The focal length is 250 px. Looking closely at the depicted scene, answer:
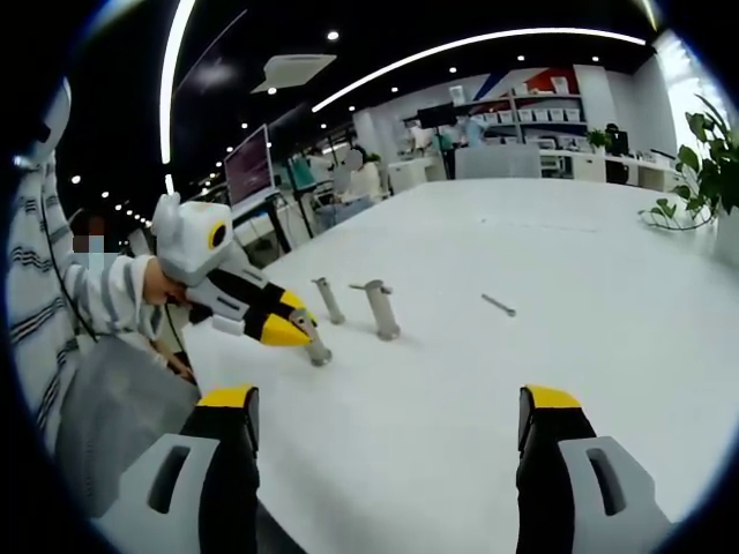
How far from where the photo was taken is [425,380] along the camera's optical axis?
0.659 feet

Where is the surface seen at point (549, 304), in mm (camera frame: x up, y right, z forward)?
(-25, 189, 229)

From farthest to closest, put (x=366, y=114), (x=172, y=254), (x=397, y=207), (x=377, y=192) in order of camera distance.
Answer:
(x=366, y=114), (x=377, y=192), (x=397, y=207), (x=172, y=254)

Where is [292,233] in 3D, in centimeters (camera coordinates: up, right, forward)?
(43.7, -79.8, 207.0)

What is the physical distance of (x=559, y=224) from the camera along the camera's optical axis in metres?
0.393

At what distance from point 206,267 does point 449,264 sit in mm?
327

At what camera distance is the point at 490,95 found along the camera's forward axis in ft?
12.050

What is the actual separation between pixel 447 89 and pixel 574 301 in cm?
592.0

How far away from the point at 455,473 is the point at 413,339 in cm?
14.7

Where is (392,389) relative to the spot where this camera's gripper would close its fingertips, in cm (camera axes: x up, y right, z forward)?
(-3.3, 0.5, 7.6)

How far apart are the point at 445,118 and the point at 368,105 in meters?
2.687

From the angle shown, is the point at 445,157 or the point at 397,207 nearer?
the point at 397,207

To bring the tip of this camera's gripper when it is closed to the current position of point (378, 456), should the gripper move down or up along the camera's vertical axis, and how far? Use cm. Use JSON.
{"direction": "down", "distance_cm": 6.6}

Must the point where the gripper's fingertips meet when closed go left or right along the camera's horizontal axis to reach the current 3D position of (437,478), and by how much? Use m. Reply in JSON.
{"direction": "right", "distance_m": 0.033}

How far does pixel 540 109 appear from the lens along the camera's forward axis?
10.013ft

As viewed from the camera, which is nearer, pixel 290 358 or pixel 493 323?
pixel 493 323

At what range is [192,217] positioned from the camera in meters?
0.160

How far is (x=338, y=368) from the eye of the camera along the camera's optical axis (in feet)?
0.788

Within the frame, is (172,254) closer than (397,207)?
Yes

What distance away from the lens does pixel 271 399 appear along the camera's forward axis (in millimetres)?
217

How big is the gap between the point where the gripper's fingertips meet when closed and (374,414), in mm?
75

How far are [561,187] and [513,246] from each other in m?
0.557

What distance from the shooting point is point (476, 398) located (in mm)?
169

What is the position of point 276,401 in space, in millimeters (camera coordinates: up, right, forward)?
(-122, -108, 214)

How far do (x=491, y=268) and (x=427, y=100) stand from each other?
5840 mm

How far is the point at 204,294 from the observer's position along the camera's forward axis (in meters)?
0.184

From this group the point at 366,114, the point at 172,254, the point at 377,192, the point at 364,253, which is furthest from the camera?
the point at 366,114
